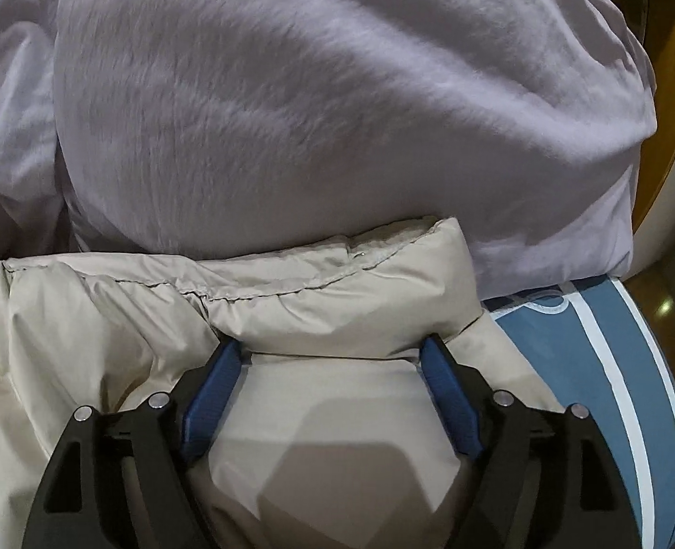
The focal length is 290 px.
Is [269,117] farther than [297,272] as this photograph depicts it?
No

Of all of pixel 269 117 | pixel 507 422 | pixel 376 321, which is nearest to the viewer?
pixel 507 422

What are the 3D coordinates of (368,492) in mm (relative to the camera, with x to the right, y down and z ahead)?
(9, 63, 67)

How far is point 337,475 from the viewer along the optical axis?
7.2 cm

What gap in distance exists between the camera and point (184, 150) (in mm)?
88

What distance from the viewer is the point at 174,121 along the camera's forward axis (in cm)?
8.0

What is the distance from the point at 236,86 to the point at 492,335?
13.8 cm

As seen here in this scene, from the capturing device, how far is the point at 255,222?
11.2 centimetres

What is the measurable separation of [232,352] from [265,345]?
0.043 ft

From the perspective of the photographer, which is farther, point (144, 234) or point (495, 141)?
point (144, 234)

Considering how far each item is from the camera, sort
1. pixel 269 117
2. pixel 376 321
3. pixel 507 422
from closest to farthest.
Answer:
pixel 507 422 < pixel 269 117 < pixel 376 321

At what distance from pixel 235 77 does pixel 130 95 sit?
44mm

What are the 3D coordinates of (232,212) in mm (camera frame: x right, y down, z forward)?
(-42, -24, 108)

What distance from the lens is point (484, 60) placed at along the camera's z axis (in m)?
0.081

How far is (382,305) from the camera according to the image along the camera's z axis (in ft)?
0.329

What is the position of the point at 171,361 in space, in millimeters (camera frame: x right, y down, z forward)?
(-68, 37, 103)

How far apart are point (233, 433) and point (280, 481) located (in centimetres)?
2.3

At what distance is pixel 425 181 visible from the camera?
10.5 centimetres

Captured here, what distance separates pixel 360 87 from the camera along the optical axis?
0.077 metres

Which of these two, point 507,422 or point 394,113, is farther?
point 394,113

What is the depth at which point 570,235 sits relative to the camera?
16.1 cm

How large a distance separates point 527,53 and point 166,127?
155 millimetres
